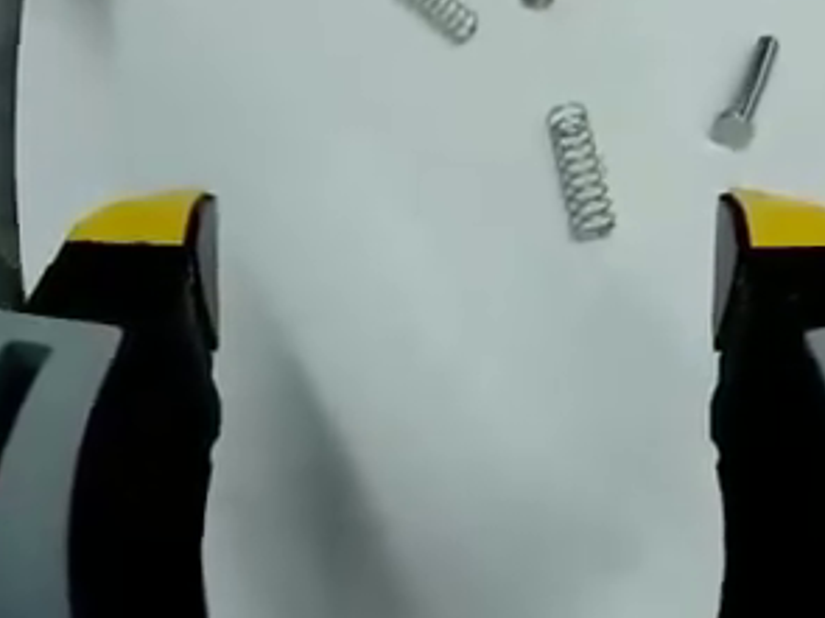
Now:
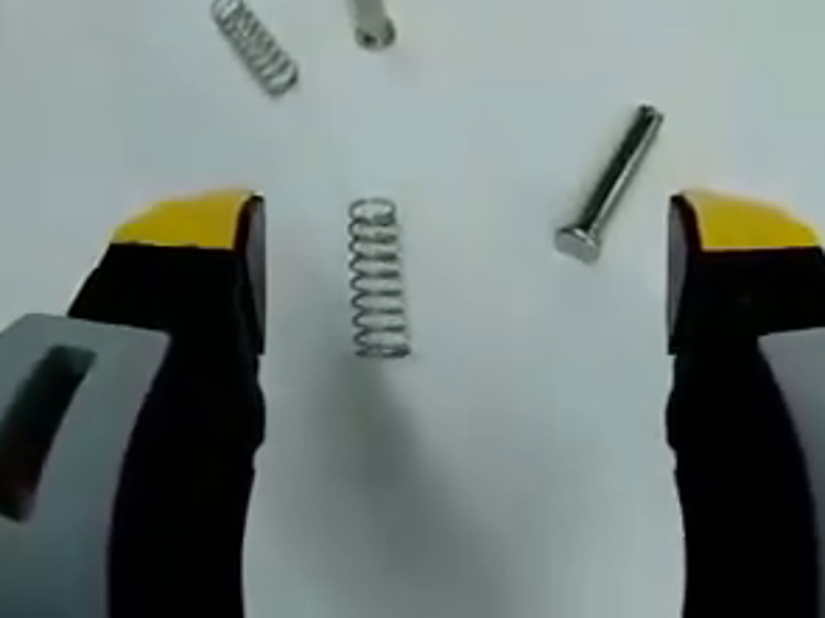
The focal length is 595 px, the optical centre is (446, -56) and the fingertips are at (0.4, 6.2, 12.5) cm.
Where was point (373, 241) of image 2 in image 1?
[568, 142]
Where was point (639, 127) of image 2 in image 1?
[762, 50]
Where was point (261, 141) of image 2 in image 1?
[452, 76]
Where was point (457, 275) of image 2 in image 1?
[636, 164]
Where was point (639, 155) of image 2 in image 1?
[765, 67]
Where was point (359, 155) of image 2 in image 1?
[541, 81]
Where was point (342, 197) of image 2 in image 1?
[534, 111]
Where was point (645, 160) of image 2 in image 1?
[768, 75]
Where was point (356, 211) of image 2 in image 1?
[556, 115]
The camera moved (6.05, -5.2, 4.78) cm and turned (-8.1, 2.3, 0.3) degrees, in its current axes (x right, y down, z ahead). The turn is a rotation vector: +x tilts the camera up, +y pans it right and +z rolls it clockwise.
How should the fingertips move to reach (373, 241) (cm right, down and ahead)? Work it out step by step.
Same point in image 1: (568, 142)
Lens distortion: too large to triangulate
Estimated depth ≈ 17.5 cm
Right of the camera ≈ -2.4 cm
Down from the camera ≈ 9.7 cm
Offset = (right, down, depth) − fingertips = (-2.4, 9.7, 17.5) − (0.4, 6.2, 12.5) = (-2.8, 3.5, 5.0) cm
Between the fingers? no
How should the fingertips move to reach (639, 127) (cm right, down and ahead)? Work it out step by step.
Same point in image 1: (762, 50)
Lens distortion: large, but it has little effect on this depth
With the camera's turn undone = (762, 50) rotated by (8.1, -2.3, -0.3) degrees = (728, -38)
Disparity in y = -38 − 127 = -165 px
Pixels from centre = -38 − (-56) = 18 px
Depth = (focal length × move down − pixels from centre × move ahead) ÷ disparity = (595 × (-5.2) − 18 × 4.78) ÷ (-165) = (-3094 − 86.04) ÷ (-165) = -3180.04 ÷ (-165) = 19.3 cm
Right of the camera ≈ 6.7 cm
Down from the camera ≈ 6.4 cm
Offset = (right, down, depth) − fingertips = (6.7, 6.4, 19.3) − (0.4, 6.2, 12.5) = (6.3, 0.2, 6.8) cm
Between the fingers? no
